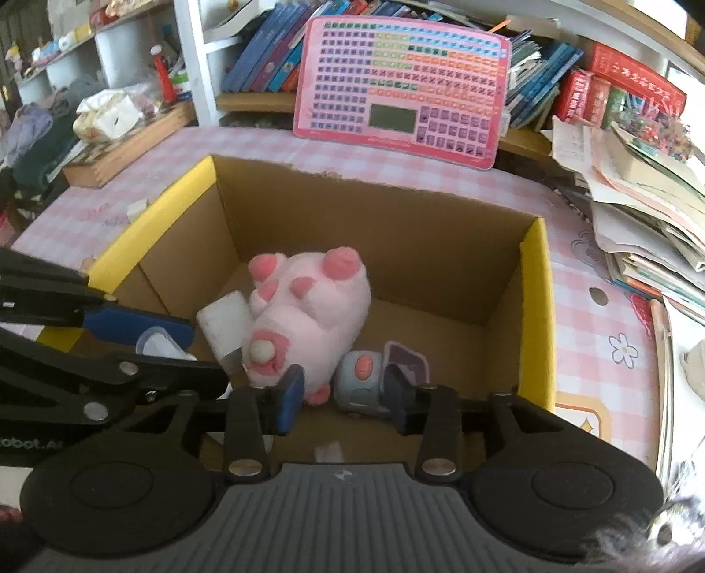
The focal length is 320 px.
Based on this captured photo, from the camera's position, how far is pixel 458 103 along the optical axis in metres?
0.395

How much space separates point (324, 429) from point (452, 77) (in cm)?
46.8

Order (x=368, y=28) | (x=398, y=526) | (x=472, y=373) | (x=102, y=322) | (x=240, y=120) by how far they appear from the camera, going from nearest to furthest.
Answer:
(x=398, y=526) < (x=102, y=322) < (x=472, y=373) < (x=368, y=28) < (x=240, y=120)

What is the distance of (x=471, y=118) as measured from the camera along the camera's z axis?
1.305 feet

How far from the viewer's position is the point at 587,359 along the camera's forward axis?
0.769 feet

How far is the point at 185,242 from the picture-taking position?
226 millimetres

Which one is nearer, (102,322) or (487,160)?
(102,322)

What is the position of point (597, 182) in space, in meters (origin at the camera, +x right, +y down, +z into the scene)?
(0.277, -0.120, 0.259)

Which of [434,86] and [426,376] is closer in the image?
[426,376]

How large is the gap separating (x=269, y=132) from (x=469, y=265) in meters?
0.453

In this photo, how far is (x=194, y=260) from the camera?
24.3cm

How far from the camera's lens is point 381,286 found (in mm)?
265

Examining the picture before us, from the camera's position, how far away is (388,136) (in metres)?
0.449

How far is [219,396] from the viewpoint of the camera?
0.131m

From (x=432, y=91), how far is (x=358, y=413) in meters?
0.435

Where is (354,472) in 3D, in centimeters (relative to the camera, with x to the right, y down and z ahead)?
(0.3, 3.4, 5.5)

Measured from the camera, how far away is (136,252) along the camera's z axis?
0.593 ft

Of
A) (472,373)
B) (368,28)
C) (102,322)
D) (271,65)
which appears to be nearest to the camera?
(102,322)

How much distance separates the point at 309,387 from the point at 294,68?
572mm

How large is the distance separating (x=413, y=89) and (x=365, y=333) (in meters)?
0.370

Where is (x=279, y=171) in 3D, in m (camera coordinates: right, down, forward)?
(-0.042, -0.084, 0.214)

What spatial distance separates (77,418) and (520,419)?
0.118 meters

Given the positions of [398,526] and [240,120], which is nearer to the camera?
[398,526]
